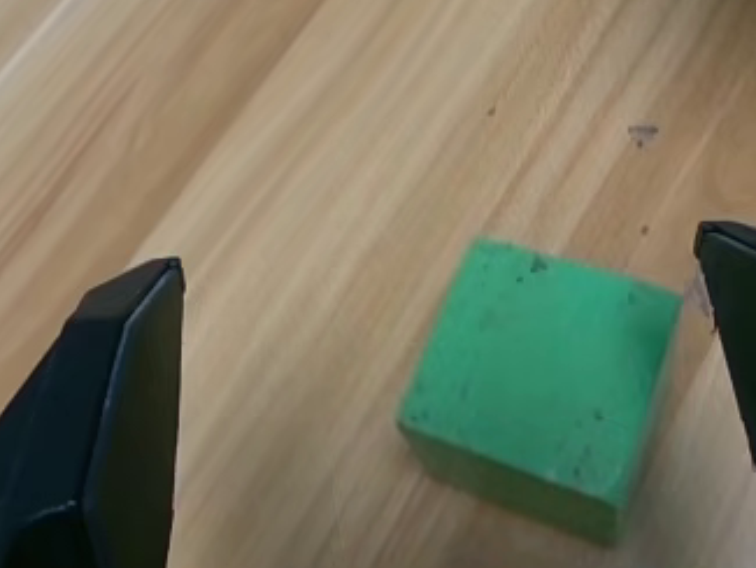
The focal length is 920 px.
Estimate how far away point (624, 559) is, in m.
0.185
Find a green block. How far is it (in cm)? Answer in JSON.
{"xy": [533, 392], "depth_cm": 16.9}
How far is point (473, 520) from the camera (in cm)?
19.7
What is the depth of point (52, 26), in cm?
31.0
